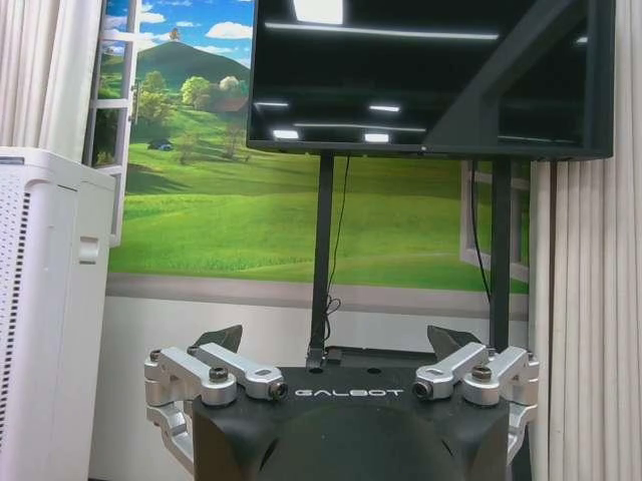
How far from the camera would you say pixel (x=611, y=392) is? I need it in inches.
40.7 in
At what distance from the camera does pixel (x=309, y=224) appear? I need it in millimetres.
1313 mm
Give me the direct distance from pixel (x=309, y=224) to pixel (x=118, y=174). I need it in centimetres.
72.0 cm
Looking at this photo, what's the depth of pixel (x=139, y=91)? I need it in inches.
56.2 in
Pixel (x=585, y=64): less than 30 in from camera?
no
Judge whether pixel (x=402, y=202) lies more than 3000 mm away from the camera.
no
